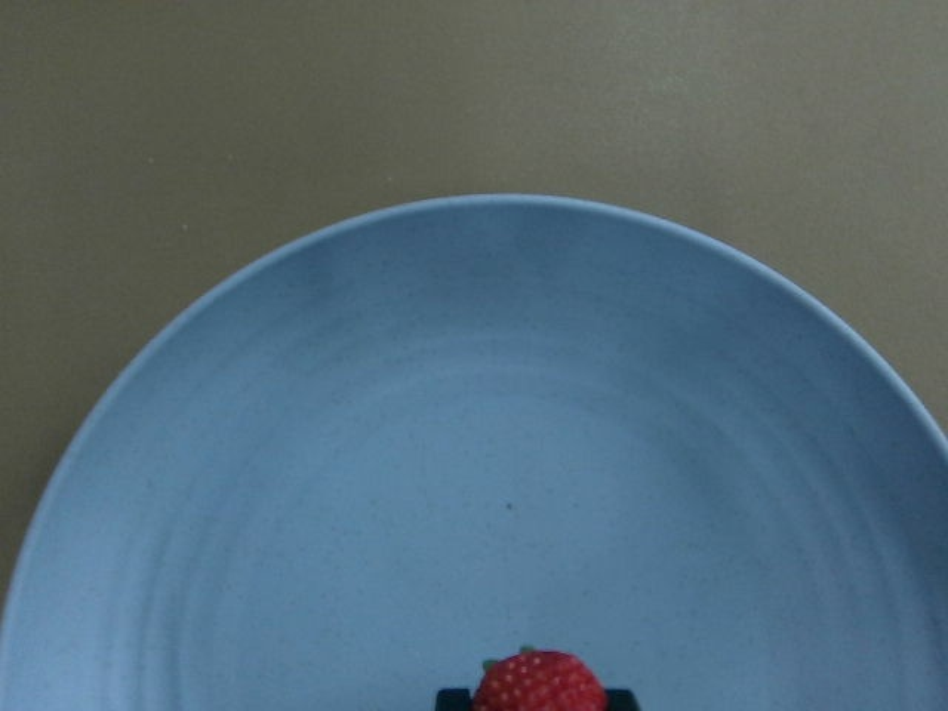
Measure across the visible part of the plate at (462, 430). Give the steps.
Real size ~ 12.5 cm
Edges: (474, 196), (474, 682)
Apparent size = 682 - 196 = 486 px
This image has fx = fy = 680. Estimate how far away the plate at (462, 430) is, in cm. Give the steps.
Distance = focal length * real size / apparent size = 680 * 12.5 / 486 = 17.5 cm
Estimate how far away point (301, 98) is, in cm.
20.7
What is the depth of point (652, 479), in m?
0.182
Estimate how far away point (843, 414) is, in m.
0.167
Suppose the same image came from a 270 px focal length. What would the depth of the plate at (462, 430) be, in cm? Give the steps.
Distance = focal length * real size / apparent size = 270 * 12.5 / 486 = 6.9 cm
